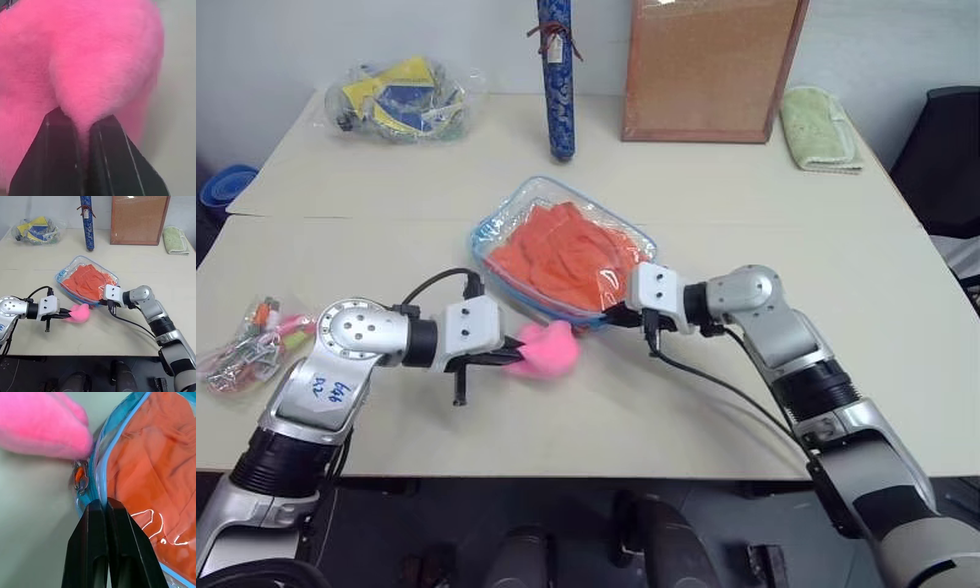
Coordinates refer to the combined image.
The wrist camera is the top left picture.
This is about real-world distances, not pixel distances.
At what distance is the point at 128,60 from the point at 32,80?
0.038 meters

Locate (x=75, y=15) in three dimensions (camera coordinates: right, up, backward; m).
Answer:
(-0.007, 0.026, -0.095)

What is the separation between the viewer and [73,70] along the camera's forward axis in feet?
0.287

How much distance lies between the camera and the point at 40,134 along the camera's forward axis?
7.2cm

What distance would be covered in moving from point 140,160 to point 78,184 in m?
0.016

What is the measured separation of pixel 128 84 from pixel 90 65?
0.47 inches

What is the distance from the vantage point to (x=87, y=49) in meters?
0.089

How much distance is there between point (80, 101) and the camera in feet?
0.264

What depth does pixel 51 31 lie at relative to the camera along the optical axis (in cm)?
9.7

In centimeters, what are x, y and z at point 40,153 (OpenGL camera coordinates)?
(-1.3, -1.2, -6.7)

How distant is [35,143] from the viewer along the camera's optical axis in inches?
2.79

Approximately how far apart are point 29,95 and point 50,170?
5.0 centimetres

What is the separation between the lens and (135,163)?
0.069 metres

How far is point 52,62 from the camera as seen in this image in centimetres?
9.5

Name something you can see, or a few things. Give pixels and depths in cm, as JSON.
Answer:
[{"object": "pom-pom", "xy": [71, 48], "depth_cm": 9.2}]
